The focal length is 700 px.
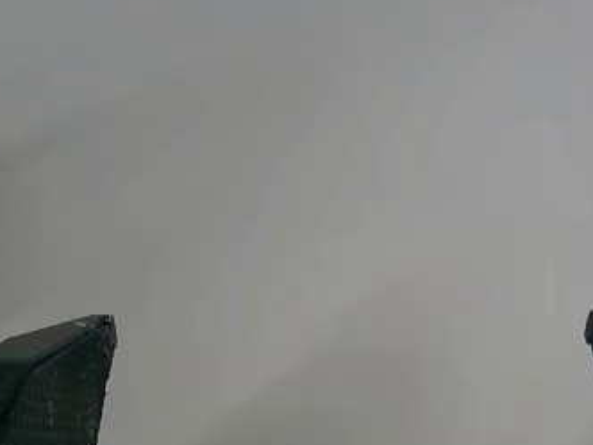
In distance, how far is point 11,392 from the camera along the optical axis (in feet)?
0.219

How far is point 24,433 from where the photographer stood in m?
0.067

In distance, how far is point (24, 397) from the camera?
2.67 inches

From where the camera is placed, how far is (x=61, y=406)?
0.254 ft

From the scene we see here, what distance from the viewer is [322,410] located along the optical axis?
0.391 ft

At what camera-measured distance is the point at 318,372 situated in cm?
12.5

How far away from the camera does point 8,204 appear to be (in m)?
0.158

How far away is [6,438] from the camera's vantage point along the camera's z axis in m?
0.063
